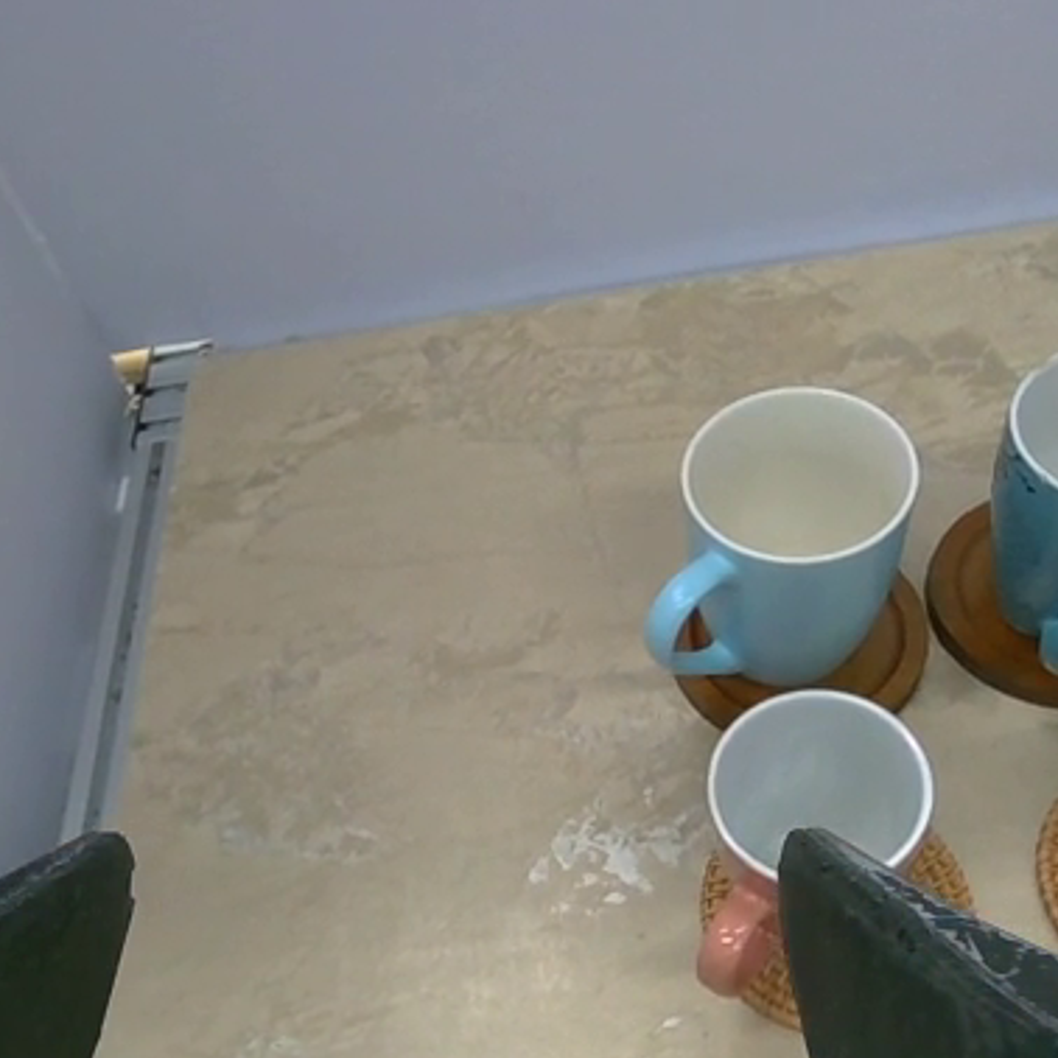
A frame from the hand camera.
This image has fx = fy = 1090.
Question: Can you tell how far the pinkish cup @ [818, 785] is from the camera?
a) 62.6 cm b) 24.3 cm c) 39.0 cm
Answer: c)

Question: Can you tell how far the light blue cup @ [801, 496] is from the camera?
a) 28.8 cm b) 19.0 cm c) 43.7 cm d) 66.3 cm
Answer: c)

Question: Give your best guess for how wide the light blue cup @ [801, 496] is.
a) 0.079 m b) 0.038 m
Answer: a)

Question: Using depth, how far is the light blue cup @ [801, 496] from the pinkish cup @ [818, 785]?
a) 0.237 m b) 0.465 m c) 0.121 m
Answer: c)

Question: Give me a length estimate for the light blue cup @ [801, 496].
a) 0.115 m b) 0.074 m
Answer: a)

